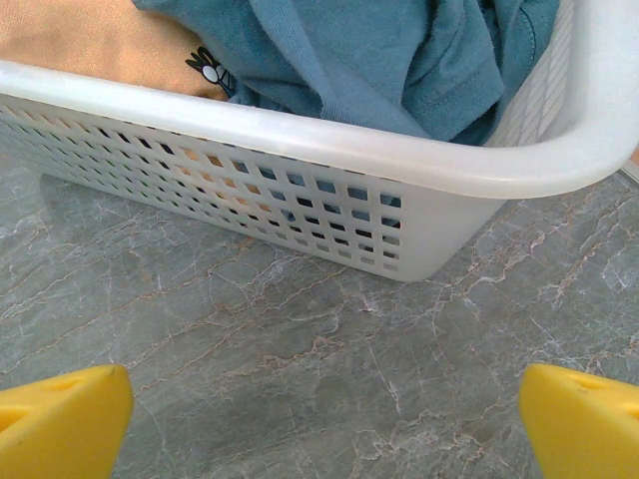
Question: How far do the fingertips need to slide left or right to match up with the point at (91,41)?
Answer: About 8.3 centimetres to the left.

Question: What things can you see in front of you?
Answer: I see a white plastic basket with blue and orange fabric in it, a grey veined surface, and two yellow gripper fingers.

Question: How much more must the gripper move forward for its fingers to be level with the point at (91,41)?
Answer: 8.5 centimetres more.

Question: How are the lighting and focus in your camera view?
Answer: The scene is evenly and brightly lit and mostly clear, though the image is a little grainy and the closest parts at the bottom edge look soft.

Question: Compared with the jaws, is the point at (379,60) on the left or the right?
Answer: Should be right.

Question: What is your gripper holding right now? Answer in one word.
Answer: Nothing

